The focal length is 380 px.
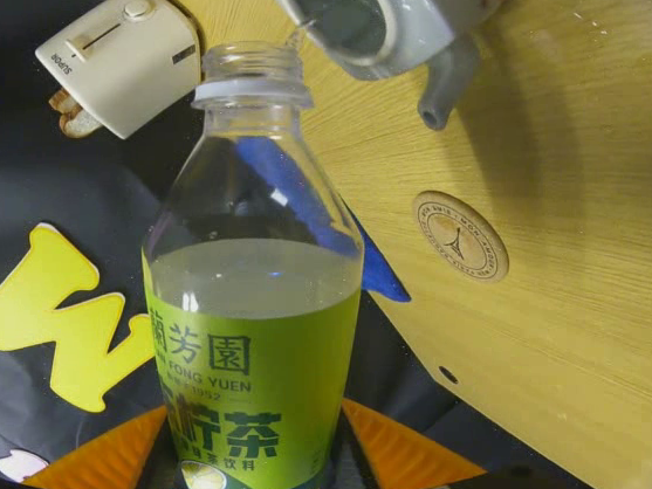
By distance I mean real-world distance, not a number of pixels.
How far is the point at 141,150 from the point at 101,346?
0.384m

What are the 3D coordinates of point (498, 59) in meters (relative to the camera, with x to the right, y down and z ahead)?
(0.100, -0.112, 0.163)

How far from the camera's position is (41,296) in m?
0.468

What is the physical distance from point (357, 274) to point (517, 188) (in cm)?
19.7

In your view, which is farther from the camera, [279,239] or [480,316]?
[480,316]

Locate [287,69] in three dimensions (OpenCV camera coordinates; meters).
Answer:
(-0.008, -0.051, 0.084)

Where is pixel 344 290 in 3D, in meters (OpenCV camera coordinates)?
(0.005, 0.013, 0.091)

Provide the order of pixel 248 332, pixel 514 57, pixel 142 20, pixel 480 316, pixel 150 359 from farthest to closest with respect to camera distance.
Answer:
pixel 150 359 > pixel 480 316 > pixel 142 20 > pixel 514 57 > pixel 248 332

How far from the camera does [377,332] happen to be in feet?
2.338

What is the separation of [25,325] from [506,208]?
27.69 inches

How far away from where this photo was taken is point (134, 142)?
0.480m

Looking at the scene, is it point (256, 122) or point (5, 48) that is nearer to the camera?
point (256, 122)

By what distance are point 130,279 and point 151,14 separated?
44.1cm

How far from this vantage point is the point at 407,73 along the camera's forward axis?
0.226 metres

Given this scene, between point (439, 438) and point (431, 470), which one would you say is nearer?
point (431, 470)

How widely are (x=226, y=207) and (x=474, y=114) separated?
0.199 m

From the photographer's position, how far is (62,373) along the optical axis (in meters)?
0.506

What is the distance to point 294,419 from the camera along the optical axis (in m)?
0.090

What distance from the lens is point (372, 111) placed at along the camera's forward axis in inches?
11.61

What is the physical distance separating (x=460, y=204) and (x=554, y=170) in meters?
0.117

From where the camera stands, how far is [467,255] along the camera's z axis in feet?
1.188

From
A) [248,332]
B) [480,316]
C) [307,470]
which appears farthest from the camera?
[480,316]

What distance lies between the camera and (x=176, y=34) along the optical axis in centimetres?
31.8
